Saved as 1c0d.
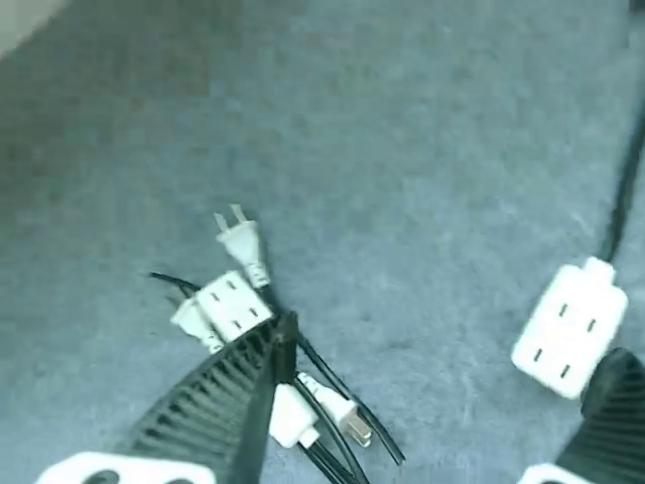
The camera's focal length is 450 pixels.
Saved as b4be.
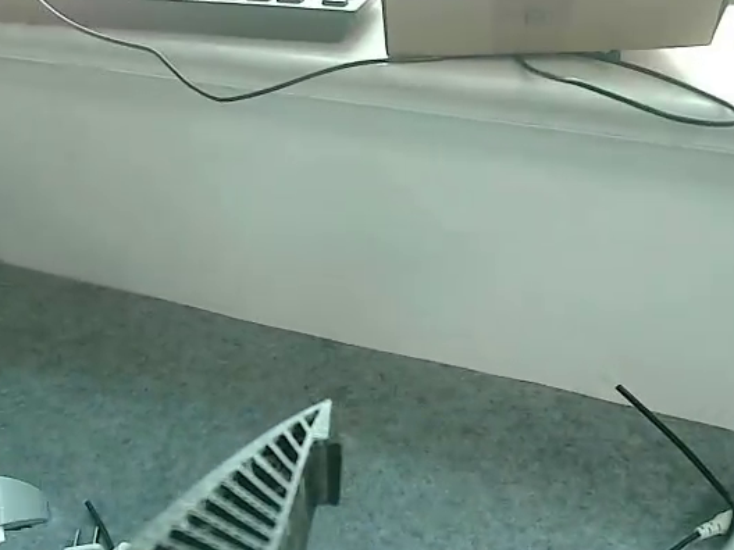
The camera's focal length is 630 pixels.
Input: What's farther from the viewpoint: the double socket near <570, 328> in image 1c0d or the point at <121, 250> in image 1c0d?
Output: the point at <121, 250> in image 1c0d
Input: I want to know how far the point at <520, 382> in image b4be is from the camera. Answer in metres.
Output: 0.531 m
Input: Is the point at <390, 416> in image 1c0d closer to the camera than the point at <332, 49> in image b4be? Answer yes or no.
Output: yes
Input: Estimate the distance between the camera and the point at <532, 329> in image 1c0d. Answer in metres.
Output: 0.225 m
